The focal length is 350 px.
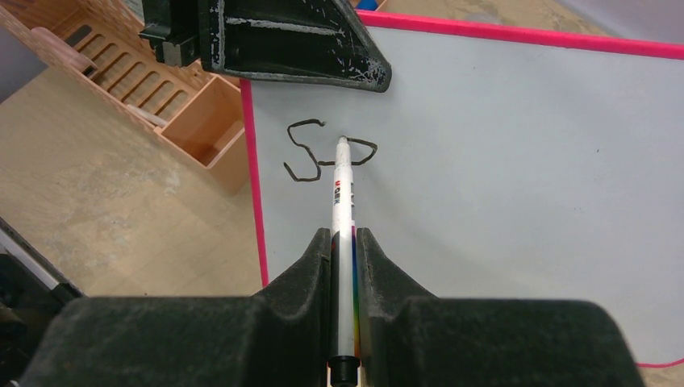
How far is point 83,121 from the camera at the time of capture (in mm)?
424

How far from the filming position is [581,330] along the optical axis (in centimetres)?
3.2

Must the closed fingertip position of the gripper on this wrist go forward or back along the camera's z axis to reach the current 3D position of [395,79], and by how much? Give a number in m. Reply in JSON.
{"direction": "forward", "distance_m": 0.035}

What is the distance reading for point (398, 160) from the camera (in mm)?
217

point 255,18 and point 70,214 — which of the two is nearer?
point 255,18

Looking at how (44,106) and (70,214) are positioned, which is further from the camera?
(44,106)

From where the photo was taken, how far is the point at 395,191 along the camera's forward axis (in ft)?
0.76

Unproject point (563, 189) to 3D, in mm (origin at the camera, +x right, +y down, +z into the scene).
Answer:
(138, -6, 224)

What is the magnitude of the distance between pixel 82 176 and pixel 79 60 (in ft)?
0.45

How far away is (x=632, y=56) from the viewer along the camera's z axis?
17.1 centimetres

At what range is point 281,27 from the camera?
0.15 m

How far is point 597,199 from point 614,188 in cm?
1.1

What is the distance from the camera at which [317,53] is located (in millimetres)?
167

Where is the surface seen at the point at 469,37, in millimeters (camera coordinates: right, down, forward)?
(58, -79, 169)

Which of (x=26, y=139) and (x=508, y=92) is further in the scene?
(x=26, y=139)

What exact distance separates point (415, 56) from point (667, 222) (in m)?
0.21

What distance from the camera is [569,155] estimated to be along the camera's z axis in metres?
0.21

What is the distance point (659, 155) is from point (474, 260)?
0.427 ft

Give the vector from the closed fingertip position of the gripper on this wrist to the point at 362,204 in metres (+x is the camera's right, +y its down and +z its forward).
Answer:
(0.011, -0.012, 0.091)

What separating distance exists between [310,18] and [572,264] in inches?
10.03

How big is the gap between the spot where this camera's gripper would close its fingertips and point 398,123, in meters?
0.08

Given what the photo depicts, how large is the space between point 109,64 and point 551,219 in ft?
1.72

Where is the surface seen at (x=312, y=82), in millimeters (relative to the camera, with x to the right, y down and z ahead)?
(-18, -58, 173)

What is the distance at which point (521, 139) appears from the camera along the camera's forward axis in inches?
7.97

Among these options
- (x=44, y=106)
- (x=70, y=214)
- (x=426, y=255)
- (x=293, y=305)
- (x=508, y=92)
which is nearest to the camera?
(x=293, y=305)

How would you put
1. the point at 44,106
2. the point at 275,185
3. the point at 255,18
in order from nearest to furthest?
the point at 255,18
the point at 275,185
the point at 44,106

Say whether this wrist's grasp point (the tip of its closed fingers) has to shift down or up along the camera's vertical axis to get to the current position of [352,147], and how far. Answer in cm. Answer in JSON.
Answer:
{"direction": "up", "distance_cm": 4.7}
